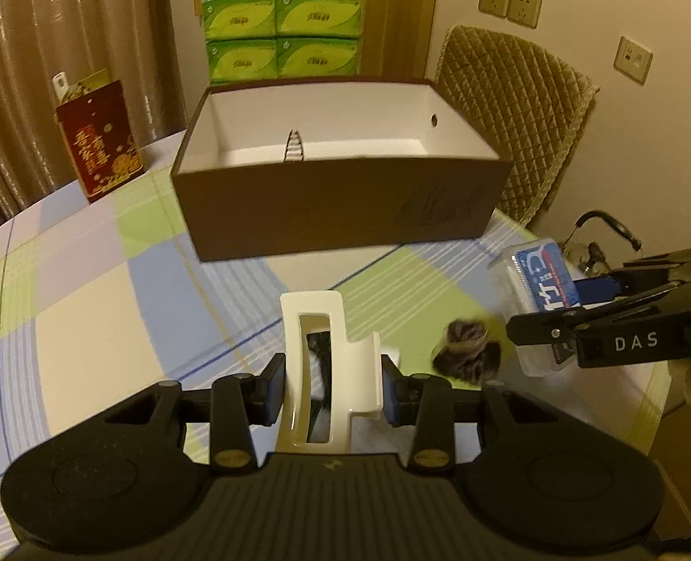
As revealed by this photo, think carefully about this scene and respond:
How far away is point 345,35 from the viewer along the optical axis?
1.404 feet

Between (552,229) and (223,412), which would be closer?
(223,412)

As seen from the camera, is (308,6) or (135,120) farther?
(135,120)

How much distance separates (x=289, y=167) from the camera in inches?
10.83

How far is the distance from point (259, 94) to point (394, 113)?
213 millimetres

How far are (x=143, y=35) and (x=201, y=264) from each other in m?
1.19

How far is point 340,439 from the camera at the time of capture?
0.13m

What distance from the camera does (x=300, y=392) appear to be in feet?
0.44

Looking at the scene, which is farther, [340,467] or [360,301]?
[360,301]

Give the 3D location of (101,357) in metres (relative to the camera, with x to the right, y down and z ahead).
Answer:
(-0.239, 0.076, 0.265)

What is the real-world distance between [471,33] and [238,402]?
0.94m

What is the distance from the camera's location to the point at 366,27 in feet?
2.11

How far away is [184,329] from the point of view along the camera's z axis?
0.30 metres

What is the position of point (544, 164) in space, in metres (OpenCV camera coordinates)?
(0.478, -0.276, 0.680)

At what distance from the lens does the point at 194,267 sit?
0.34m

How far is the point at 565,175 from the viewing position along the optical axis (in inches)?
28.49

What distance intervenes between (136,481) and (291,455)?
32 millimetres

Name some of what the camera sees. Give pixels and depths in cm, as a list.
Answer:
- red gift bag [99,141]: 35.4 cm
